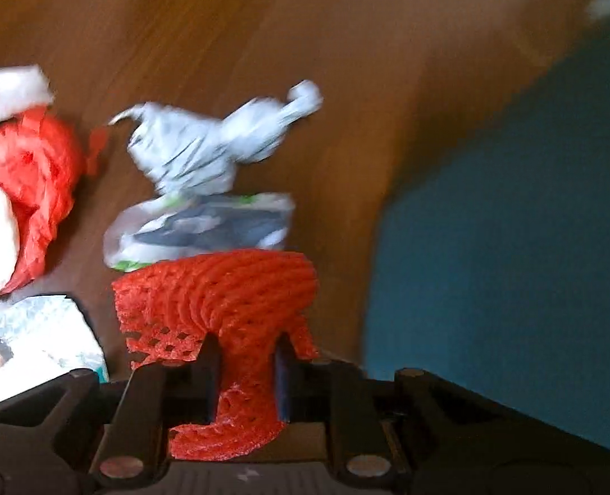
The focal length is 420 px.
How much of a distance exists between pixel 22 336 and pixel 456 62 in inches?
22.27

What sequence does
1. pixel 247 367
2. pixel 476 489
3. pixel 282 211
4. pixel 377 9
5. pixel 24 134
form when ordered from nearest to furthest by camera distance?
pixel 476 489, pixel 247 367, pixel 24 134, pixel 282 211, pixel 377 9

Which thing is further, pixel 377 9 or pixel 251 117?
pixel 377 9

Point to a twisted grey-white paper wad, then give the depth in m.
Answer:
[212,144], 0.310 m

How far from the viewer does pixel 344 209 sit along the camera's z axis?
1.224 feet

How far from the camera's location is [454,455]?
0.063 metres

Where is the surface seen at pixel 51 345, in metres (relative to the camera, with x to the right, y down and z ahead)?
(-0.174, 0.070, 0.249)

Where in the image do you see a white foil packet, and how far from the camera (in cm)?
[43,335], 24.8 cm

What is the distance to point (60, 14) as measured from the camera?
0.269 m

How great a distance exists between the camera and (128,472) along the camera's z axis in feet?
0.181

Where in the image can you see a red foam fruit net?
(217, 301)

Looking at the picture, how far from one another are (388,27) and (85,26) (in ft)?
1.094

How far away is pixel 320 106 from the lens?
37.5 centimetres

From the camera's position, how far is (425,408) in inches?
3.13

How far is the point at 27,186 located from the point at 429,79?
43.4 centimetres

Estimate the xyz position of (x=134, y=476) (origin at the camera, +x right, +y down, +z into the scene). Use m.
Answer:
(-0.025, 0.036, 0.055)

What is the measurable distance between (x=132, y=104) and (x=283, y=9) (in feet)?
0.620

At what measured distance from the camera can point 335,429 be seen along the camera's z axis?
0.073m

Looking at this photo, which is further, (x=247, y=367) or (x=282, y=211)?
(x=282, y=211)

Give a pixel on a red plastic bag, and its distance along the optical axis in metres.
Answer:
(32, 161), 0.228 metres

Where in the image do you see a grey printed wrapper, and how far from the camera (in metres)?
(200, 231), 0.288 metres

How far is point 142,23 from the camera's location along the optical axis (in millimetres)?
303
